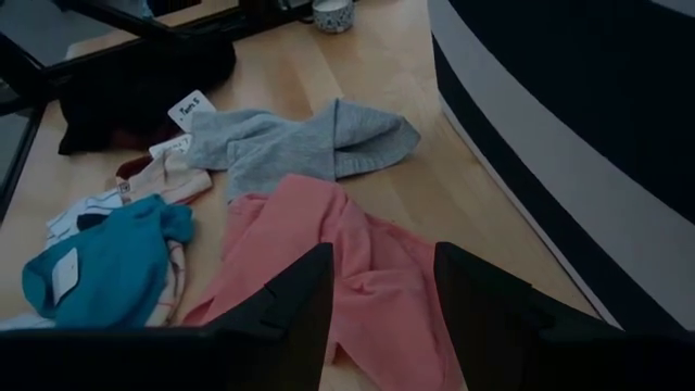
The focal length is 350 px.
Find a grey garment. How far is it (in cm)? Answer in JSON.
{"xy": [355, 139], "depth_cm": 33.4}
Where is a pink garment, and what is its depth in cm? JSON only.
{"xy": [387, 324], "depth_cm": 23.1}
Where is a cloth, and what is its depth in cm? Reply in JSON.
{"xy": [122, 249], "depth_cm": 30.0}
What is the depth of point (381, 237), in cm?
28.2
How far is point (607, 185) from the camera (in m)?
0.16
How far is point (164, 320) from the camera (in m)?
0.28
